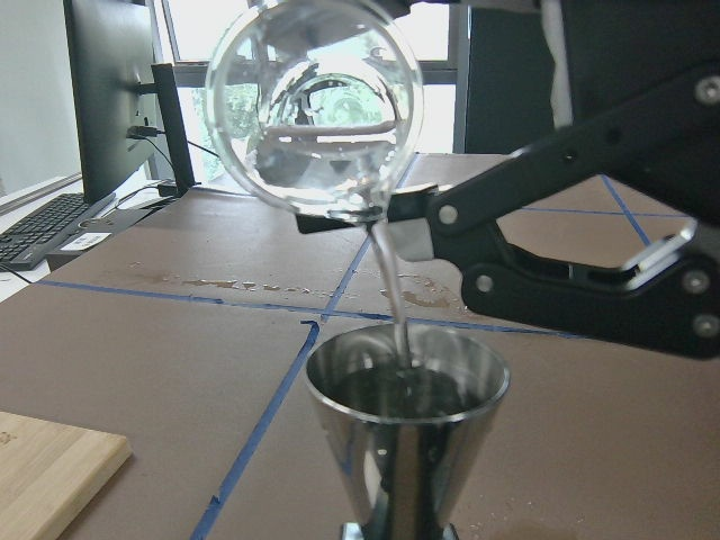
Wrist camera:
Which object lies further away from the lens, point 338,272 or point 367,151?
Point 338,272.
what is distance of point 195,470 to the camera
38.8 centimeters.
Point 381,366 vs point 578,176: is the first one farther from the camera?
Yes.
